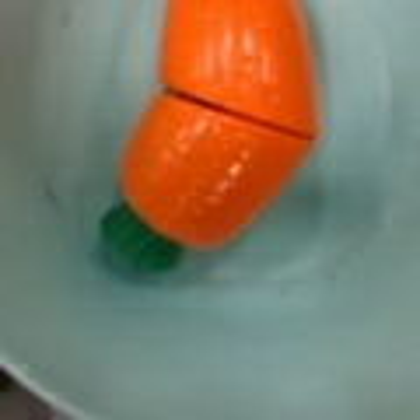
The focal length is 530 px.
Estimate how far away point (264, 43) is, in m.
0.101
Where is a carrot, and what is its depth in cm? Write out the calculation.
Location: (236, 117)
Edge pixels: (143, 112), (301, 160)
Apparent size = √((301 − 143)² + (160 − 112)²) = 165 px
Physical size ≈ 3.4 cm
Distance = focal length × physical size / apparent size = 530 × 3.4 / 165 = 10.9 cm
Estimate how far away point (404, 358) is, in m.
0.119
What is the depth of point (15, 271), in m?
0.111
